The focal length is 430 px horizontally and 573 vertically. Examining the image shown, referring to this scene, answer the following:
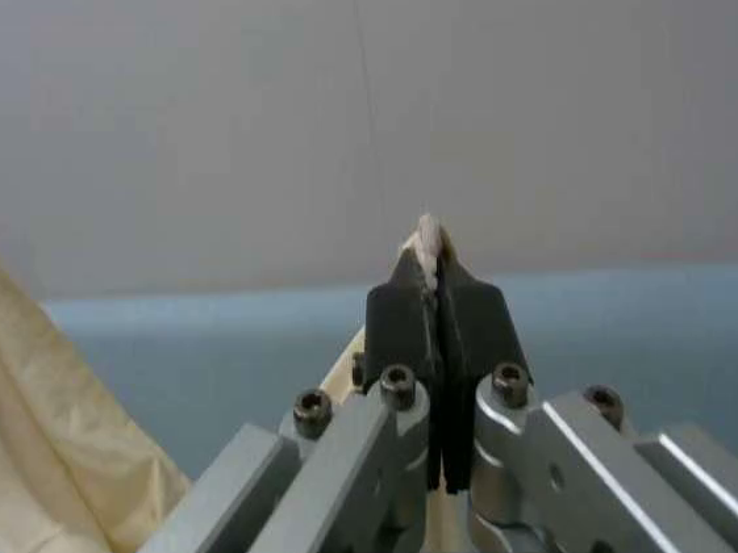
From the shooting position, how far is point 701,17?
46.1 centimetres

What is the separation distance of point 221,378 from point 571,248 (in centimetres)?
61.9

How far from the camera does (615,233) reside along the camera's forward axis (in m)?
0.557

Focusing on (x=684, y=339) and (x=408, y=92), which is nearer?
(x=684, y=339)

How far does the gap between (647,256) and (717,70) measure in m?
0.176

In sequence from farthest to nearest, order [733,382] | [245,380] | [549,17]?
[245,380], [549,17], [733,382]

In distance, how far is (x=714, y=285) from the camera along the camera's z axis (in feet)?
1.432

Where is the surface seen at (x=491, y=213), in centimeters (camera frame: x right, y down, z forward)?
(18.2, -7.0, 63.0)

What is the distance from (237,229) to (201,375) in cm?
22.2

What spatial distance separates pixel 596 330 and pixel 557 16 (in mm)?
297

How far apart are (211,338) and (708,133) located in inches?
30.98

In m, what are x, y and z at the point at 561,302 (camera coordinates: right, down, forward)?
(0.233, 0.024, 0.510)

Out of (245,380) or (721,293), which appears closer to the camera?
(721,293)

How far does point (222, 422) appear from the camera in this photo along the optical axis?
82.6 cm

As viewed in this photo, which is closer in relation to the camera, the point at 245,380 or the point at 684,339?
the point at 684,339

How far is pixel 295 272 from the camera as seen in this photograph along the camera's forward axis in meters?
0.825

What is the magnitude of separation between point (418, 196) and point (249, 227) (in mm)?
358

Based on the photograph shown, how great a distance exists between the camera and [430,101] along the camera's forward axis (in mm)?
631

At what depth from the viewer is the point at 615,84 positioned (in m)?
0.517

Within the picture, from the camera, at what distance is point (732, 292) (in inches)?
16.70

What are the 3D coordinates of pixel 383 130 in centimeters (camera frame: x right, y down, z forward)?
(2.3, -17.3, 67.6)

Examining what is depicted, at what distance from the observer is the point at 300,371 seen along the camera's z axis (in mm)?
696

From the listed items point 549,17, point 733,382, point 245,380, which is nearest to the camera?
point 733,382
